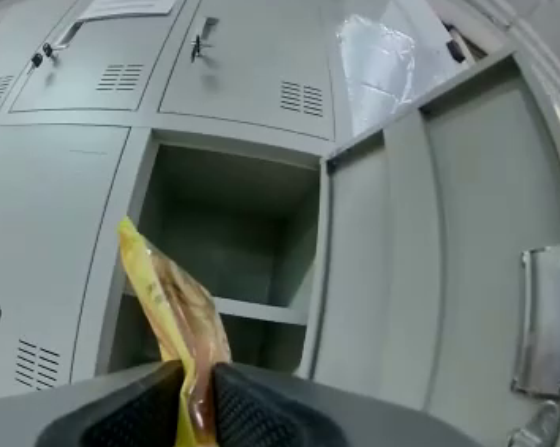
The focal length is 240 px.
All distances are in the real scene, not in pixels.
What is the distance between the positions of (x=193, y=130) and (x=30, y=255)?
0.275 m

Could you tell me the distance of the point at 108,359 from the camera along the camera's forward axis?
0.693ft

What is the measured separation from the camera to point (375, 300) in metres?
0.229

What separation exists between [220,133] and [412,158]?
22.5 cm

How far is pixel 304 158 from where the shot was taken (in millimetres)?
344

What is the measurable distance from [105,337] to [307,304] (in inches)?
12.83

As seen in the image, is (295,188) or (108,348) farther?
(295,188)

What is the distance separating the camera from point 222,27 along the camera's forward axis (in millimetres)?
372

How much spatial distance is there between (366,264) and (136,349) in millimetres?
541

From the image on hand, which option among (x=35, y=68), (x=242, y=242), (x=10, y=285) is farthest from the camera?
(x=242, y=242)

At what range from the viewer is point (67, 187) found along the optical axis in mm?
225

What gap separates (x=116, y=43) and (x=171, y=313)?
0.485 m

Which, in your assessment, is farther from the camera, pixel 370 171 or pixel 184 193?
pixel 184 193

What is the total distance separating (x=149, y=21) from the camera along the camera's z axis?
13.35 inches

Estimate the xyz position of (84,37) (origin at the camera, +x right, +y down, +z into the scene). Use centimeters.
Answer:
(-34.0, -38.0, 29.5)

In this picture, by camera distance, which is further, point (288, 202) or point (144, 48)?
point (288, 202)

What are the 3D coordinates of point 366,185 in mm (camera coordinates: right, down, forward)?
(98, -43, 279)

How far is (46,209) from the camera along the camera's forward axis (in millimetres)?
210

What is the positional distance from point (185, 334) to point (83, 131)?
0.333 metres

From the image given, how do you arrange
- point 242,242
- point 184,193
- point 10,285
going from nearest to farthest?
1. point 10,285
2. point 184,193
3. point 242,242

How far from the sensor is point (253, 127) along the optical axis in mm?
324

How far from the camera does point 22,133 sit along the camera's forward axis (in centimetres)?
21.8

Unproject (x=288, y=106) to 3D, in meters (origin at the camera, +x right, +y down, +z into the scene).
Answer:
(0.019, -0.174, 0.351)
